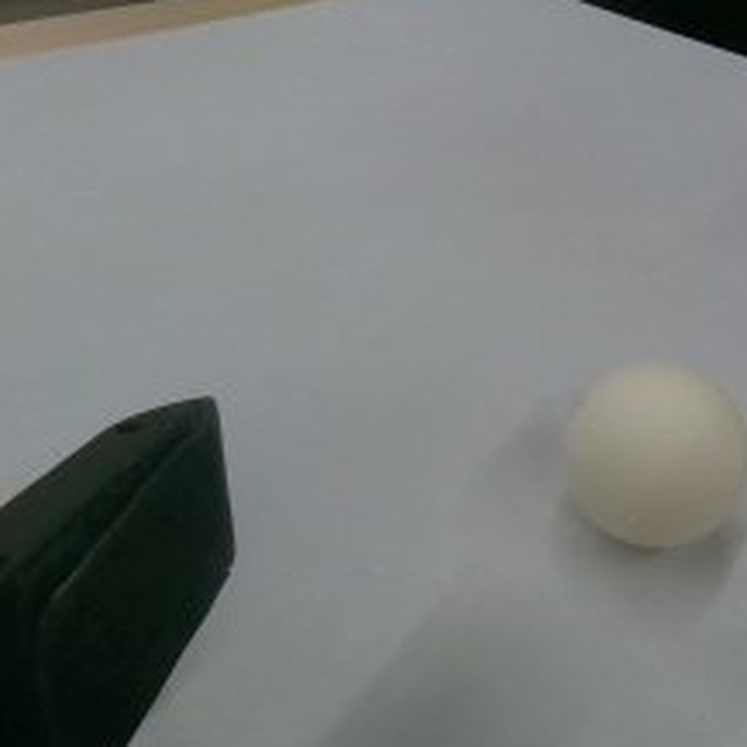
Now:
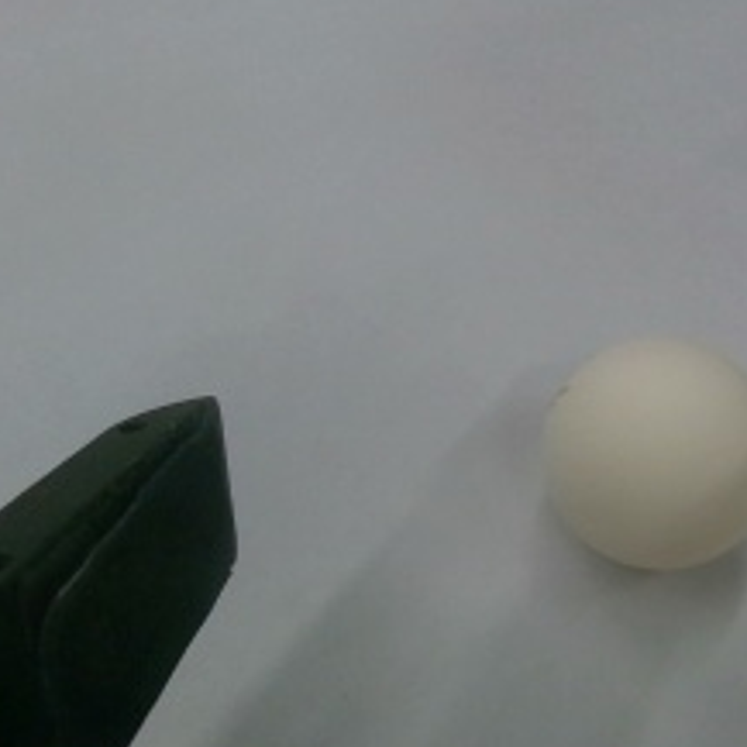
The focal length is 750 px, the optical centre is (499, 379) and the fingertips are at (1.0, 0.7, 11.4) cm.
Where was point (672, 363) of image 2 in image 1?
[672, 380]
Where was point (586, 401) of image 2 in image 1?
[601, 409]
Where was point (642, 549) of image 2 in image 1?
[645, 526]
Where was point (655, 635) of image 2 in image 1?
[660, 607]
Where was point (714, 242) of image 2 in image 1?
[700, 299]
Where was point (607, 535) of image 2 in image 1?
[617, 515]
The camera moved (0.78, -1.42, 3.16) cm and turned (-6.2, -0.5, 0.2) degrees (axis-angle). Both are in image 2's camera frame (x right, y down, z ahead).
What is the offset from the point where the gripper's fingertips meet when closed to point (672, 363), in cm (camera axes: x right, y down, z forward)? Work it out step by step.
Same point in image 1: (672, 380)
Lens distortion: small
With the camera's turn undone = (672, 380) rotated by (6.2, 0.5, -0.2) degrees = (680, 298)
Shift in y = 298 − 363 = -65 px
Pixels from centre = 298 − 379 = -81 px
Depth = (focal length × move down − pixels from centre × move ahead) / shift = (750 × (-1.42) − (-81) × 3.16) / (-65) = (-1065 − (-255.96)) / (-65) = -809.04 / (-65) = 12.4 cm
Right of the camera = (x − centre x) × depth / focal length = (672 − 499) × 12.4 / 750 = 2.9 cm
Down from the camera = (y − centre y) × depth / focal length = (363 − 379) × 12.4 / 750 = -0.3 cm
Offset = (right, down, depth) − fingertips = (2.9, -0.3, 12.4) − (1.0, 0.7, 11.4) = (1.9, -1.0, 1.0) cm
Is that point where the fingertips would close? maybe
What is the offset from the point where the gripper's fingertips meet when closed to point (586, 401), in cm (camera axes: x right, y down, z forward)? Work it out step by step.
Same point in image 1: (601, 409)
Lens distortion: small
With the camera's turn undone = (601, 409) rotated by (6.2, 0.5, -0.2) degrees = (608, 327)
Shift in y = 327 − 401 = -74 px
Pixels from centre = 327 − 379 = -52 px
Depth = (focal length × move down − pixels from centre × move ahead) / shift = (750 × (-1.42) − (-52) × 3.16) / (-74) = (-1065 − (-164.32)) / (-74) = -900.68 / (-74) = 12.2 cm
Right of the camera = (x − centre x) × depth / focal length = (586 − 499) × 12.2 / 750 = 1.4 cm
Down from the camera = (y − centre y) × depth / focal length = (401 − 379) × 12.2 / 750 = 0.4 cm
Offset = (right, down, depth) − fingertips = (1.4, 0.4, 12.2) − (1.0, 0.7, 11.4) = (0.4, -0.3, 0.8) cm
Is that point where the fingertips would close? maybe
